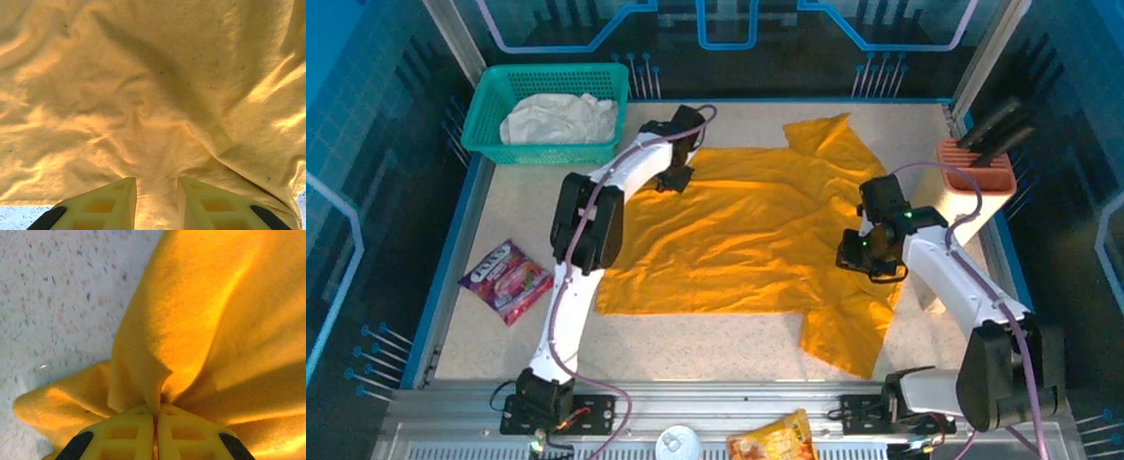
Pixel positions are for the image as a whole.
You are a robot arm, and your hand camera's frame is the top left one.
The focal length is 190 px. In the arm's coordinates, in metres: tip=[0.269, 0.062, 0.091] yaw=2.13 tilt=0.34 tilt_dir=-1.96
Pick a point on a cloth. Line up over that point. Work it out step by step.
Cloth: pixel (153, 120)
Going straight down, the gripper lands at: (174, 139)
Error right in the image ≈ -0.019 m
Error up in the image ≈ 0.018 m
Image right, in the arm's axes = (cos(yaw), sin(yaw)) = (cos(2.13), sin(2.13)) = (-0.531, 0.848)
Image up, in the arm's axes = (-sin(yaw), cos(yaw)) = (-0.848, -0.531)
Move = error right × image right + error up × image up = -0.019 × (-0.531, 0.848) + 0.018 × (-0.848, -0.531) = (-0.005, -0.026) m
New position = tip + move = (0.269, 0.062) + (-0.005, -0.026) = (0.264, 0.036) m
Distance to move = √((-0.005)² + (-0.026)²) = 0.026 m
Lined up before moving (within 0.02 m)? 0.026 ≥ 0.02, so no
